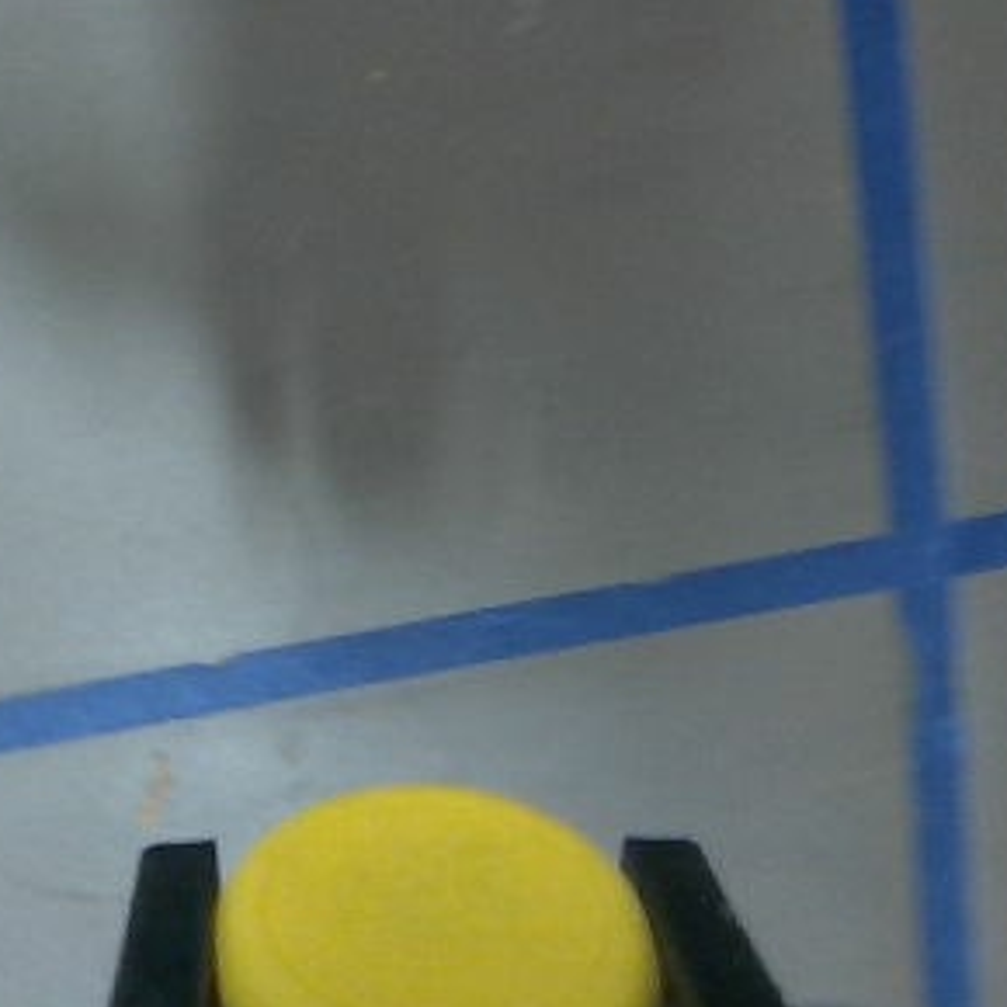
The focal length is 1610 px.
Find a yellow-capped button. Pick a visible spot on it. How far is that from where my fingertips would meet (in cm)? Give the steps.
Where the fingertips would meet: at (415, 938), depth ≈ 16.0 cm
Yellow-capped button: at (439, 963), depth ≈ 13.7 cm
Forward = object depth - fingertip depth = 13.7 - 16.0 = -2.3 cm
Right of the fingertips ≈ 0.0 cm
Down from the fingertips ≈ -0.6 cm
Straight-line distance = sqrt(forward^2 + right^2 + down^2) = sqrt((-2.3)^2 + 0.0^2 + (-0.6)^2) = 2.4 cm
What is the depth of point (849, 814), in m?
0.281
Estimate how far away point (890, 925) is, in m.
0.287
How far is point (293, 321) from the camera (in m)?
0.256
